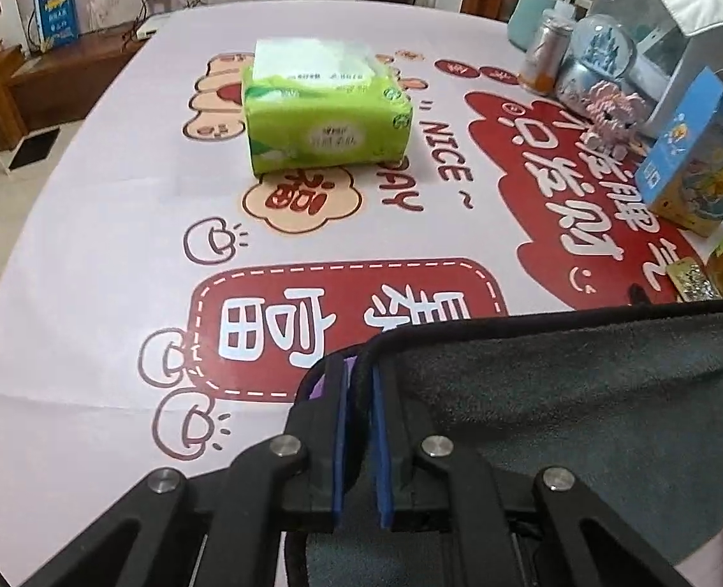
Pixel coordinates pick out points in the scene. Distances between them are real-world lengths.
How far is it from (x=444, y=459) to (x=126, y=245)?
27.7cm

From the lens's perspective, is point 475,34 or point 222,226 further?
point 475,34

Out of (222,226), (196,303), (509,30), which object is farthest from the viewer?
(509,30)

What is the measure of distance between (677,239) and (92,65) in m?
2.099

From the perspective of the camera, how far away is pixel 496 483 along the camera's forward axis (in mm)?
65

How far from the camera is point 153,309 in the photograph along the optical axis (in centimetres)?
23.3

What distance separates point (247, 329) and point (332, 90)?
0.631 ft

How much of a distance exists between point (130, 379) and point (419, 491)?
20.6 cm

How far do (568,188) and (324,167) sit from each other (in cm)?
24.5

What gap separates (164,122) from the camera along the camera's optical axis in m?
0.344

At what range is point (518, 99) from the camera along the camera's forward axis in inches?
17.42

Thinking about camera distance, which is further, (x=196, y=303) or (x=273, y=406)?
(x=196, y=303)

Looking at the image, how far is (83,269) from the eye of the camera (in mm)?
241

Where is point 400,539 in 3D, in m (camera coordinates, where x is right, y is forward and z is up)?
(0.018, 0.153, -0.113)

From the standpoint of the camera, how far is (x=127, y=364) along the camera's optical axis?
0.692ft

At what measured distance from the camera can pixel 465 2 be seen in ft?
3.866

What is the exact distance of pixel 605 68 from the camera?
39.1 centimetres

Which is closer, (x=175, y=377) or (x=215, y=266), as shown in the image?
(x=175, y=377)

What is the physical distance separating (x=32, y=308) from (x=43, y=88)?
78.79 inches

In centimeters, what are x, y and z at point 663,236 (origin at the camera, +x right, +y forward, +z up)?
(33.6, 33.7, 5.7)

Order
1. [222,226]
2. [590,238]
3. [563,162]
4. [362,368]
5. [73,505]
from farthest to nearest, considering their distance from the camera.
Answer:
[563,162] > [590,238] > [222,226] > [73,505] > [362,368]

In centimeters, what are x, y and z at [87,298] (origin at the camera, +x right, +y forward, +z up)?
(-19.4, 23.0, -0.6)

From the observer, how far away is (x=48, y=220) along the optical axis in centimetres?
26.1
